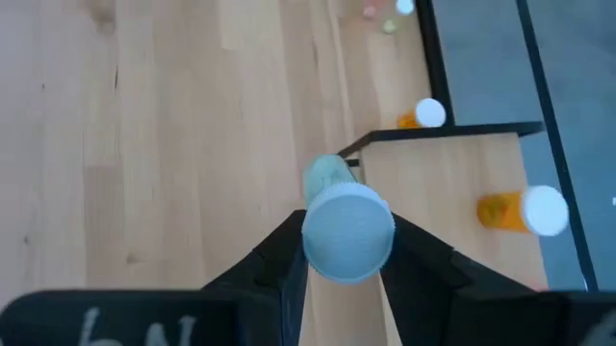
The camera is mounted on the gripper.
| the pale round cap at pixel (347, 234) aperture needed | 25 millimetres |
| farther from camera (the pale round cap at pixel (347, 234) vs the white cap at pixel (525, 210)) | The white cap |
